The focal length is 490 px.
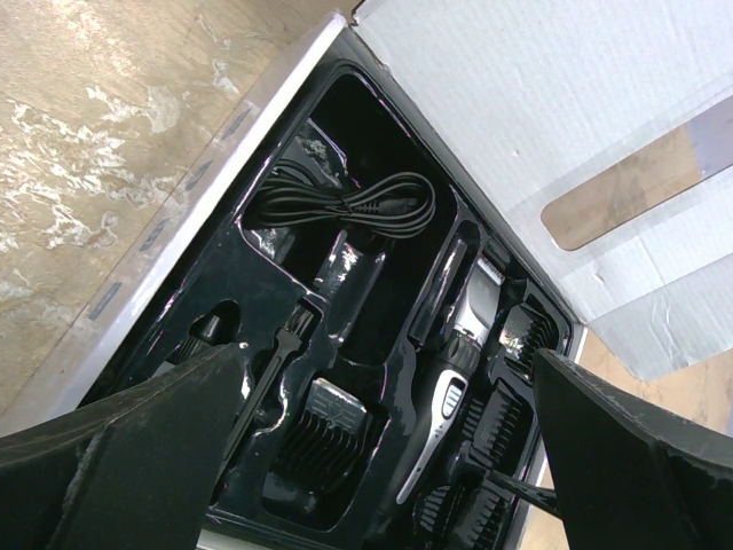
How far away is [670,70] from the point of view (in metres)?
0.222

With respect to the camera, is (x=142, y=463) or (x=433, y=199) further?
(x=433, y=199)

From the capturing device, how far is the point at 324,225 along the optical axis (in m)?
0.251

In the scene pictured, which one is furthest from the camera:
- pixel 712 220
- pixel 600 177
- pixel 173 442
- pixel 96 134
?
pixel 712 220

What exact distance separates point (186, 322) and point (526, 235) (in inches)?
7.87

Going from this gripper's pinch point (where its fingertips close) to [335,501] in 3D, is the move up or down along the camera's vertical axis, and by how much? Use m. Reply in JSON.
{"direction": "down", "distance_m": 0.080}

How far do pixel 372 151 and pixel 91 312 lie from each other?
151 millimetres

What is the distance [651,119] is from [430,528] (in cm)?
24.9

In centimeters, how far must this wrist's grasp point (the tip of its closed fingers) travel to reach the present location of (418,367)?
12.2

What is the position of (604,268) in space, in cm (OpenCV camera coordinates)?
(15.8, -0.4, 31.2)

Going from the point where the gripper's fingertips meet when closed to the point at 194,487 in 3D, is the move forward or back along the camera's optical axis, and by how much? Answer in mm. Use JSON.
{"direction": "back", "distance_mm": 29}

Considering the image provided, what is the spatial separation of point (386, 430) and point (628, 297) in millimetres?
205

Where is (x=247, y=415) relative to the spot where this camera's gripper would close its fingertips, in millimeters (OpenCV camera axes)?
(-52, 29, 48)

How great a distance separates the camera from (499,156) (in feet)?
0.834

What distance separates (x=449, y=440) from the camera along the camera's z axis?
10.80 inches

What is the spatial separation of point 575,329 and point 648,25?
0.676ft

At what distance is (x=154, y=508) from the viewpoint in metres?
0.100

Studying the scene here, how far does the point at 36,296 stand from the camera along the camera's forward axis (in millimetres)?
199

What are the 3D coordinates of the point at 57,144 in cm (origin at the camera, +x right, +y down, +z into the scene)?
(-12.0, -5.1, 20.3)

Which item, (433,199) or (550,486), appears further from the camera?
(550,486)

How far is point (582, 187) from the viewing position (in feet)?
0.880

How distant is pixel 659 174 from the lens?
0.860 ft

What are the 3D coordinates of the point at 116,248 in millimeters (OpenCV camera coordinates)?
(-105, -11, 216)

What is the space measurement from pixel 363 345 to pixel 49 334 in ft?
0.440

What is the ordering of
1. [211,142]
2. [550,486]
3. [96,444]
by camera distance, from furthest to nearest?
1. [550,486]
2. [211,142]
3. [96,444]

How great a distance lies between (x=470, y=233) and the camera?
0.282 metres

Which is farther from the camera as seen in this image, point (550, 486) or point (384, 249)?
point (550, 486)
